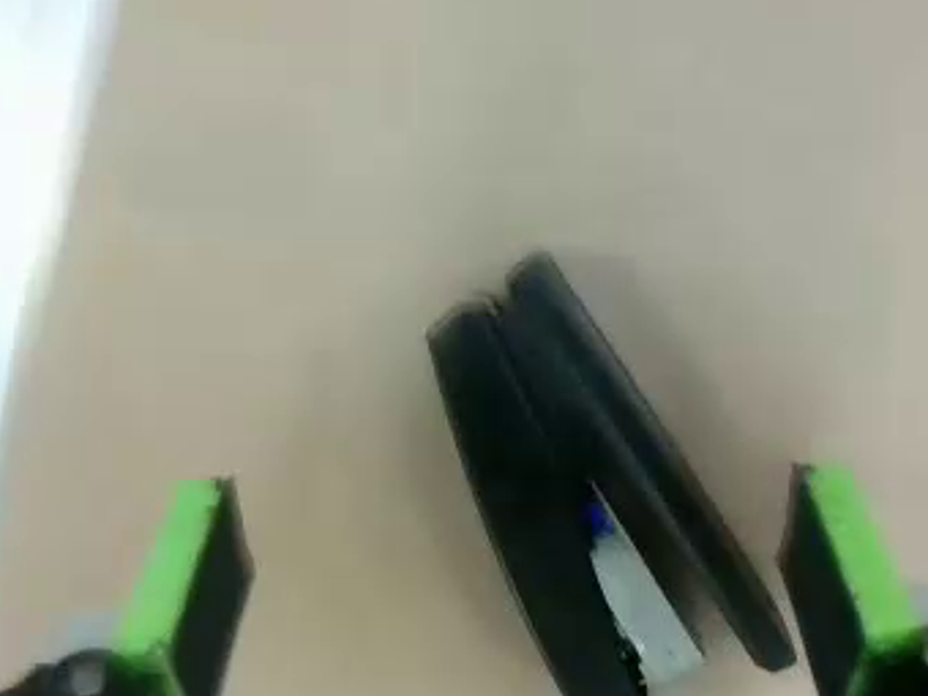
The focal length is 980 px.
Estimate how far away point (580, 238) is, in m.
0.246
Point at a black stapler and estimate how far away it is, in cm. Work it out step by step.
Position in the image: (599, 511)
Edge pixels: (495, 543), (678, 451)
Span in pixels = sqrt((678 - 495)**2 + (543 - 451)**2) = 205 px
True span ~ 4.8 cm
Depth = focal length * true span / span in pixels = 980 * 4.8 / 205 = 22.9 cm
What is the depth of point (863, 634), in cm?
9.6
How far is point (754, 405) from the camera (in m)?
0.242
